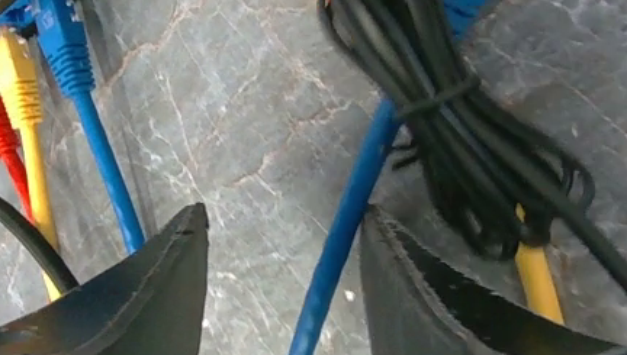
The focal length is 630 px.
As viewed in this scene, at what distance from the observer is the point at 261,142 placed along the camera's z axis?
6.72 inches

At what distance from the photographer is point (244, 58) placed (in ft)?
0.56

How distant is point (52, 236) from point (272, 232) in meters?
0.09

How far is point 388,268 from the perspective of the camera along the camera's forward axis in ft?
0.34

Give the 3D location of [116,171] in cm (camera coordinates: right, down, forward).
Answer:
(-6.1, -0.2, 19.3)

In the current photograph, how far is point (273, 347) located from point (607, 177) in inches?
3.93

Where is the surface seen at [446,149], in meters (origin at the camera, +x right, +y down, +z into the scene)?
(0.025, -0.005, 0.120)

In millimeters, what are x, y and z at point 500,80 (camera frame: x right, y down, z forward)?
(39, -21, 133)

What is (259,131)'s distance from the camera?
17.1 cm

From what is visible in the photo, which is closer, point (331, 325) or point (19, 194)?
point (331, 325)

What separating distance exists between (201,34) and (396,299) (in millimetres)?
112

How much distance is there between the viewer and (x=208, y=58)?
177mm

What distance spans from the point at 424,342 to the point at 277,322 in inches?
4.10

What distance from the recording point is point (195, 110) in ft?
0.60

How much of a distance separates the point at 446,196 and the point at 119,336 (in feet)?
0.25

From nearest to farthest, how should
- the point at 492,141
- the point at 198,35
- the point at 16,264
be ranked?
the point at 492,141 < the point at 198,35 < the point at 16,264

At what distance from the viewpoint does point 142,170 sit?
0.20 meters

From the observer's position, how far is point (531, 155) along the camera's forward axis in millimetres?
119

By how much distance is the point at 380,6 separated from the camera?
119 millimetres

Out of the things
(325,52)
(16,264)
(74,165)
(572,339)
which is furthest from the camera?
(16,264)

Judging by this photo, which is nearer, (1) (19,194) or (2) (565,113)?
(2) (565,113)

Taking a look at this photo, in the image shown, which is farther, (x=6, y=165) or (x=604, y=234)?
(x=6, y=165)

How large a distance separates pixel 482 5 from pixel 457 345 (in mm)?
83
